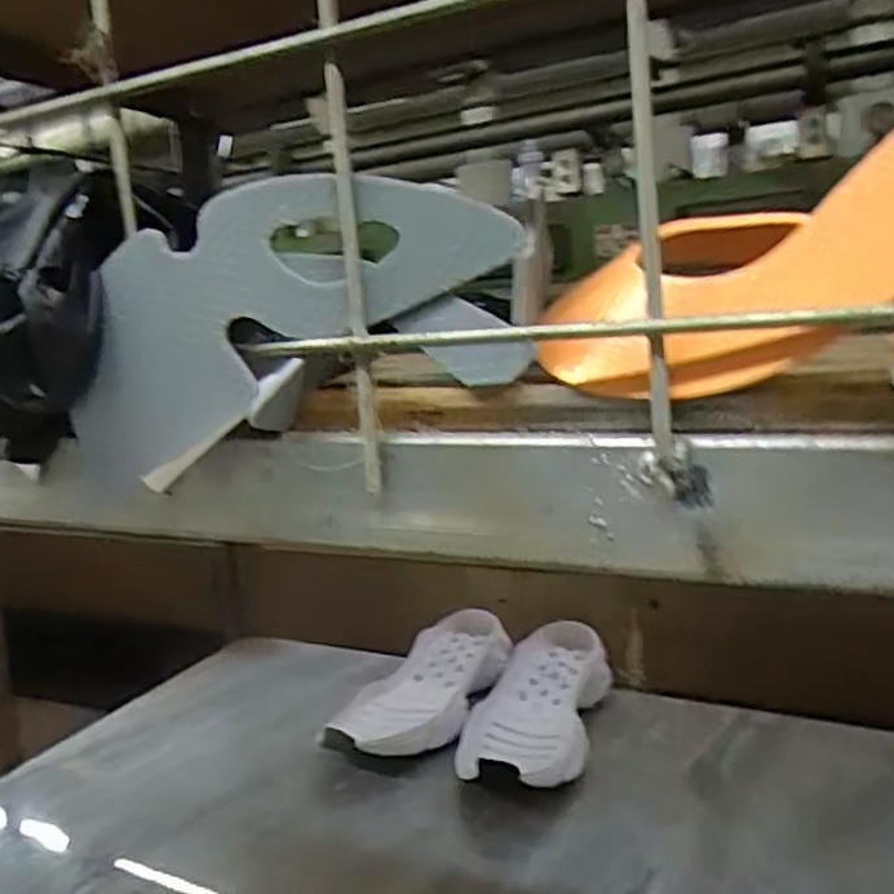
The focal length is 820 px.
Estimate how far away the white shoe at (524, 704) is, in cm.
78.3
